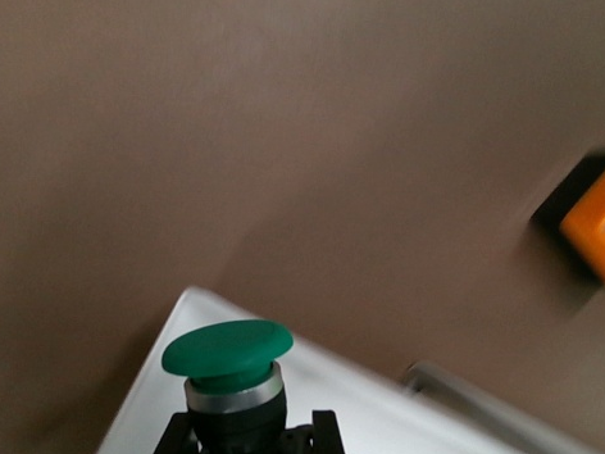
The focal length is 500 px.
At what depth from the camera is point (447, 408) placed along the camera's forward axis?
347mm

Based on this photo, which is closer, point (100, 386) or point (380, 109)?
point (100, 386)

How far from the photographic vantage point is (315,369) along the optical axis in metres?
0.28

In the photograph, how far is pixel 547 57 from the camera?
14.44 inches

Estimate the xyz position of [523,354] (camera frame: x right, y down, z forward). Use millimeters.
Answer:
(172, 100, 386)

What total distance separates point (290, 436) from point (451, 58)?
0.29 metres

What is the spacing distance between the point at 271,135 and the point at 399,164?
91 millimetres

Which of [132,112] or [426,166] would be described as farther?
[426,166]

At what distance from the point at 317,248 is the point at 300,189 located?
4.1cm

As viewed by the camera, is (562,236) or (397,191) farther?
(562,236)

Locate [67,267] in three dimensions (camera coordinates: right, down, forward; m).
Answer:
(-0.144, 0.025, 0.297)

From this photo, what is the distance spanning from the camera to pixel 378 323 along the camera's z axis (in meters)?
0.35

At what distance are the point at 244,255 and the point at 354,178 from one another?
0.09m

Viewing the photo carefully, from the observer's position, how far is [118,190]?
11.86 inches

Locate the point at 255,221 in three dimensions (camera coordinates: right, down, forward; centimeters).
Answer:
(-3.1, -0.3, 32.4)

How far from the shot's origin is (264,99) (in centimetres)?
31.9

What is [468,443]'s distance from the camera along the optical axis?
0.30 metres

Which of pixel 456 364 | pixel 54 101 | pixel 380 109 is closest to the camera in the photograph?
pixel 54 101

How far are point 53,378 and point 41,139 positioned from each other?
148 mm

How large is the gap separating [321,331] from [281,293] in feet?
0.13

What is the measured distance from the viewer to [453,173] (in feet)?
1.17

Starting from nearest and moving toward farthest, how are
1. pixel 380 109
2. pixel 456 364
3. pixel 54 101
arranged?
pixel 54 101
pixel 380 109
pixel 456 364

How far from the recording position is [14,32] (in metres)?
0.28
